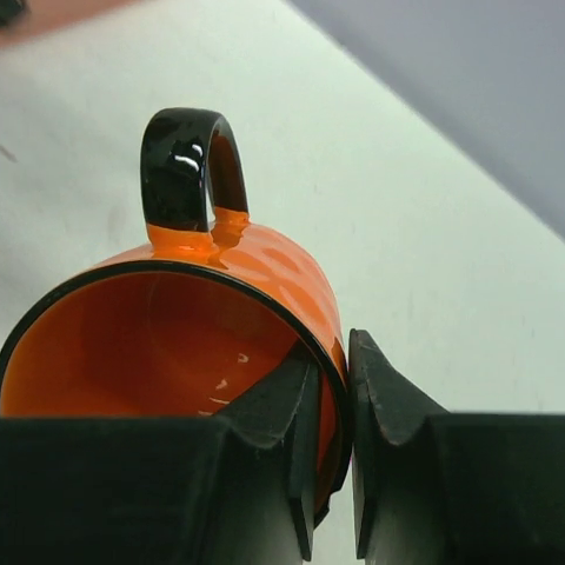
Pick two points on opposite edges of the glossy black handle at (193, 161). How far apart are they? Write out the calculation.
Real span ≈ 3.0 cm
Edges: (193, 108), (193, 231)
Span in the image = 231 - 108 = 123 px
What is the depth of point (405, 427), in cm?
7.2
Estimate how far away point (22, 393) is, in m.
0.116
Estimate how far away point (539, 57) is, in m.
0.480
